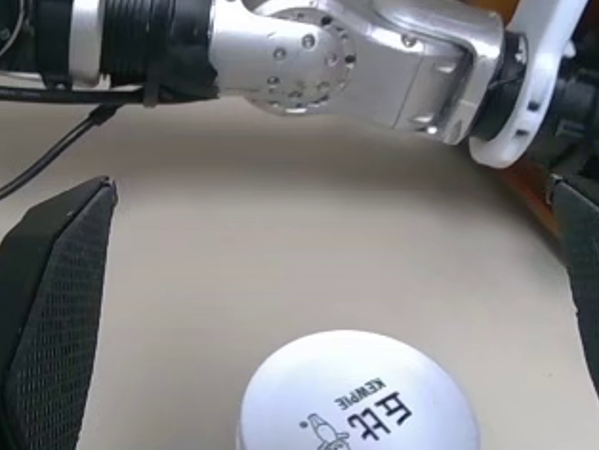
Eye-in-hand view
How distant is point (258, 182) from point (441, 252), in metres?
It comes to 0.10 m.
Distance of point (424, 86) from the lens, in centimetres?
Depth: 29 cm.
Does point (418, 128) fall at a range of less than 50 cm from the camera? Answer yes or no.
Yes
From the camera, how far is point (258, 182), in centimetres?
Its depth is about 39 cm.
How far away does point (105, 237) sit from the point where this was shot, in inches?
4 in, roughly.
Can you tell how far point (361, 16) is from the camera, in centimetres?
It's roughly 27 cm from the lens.
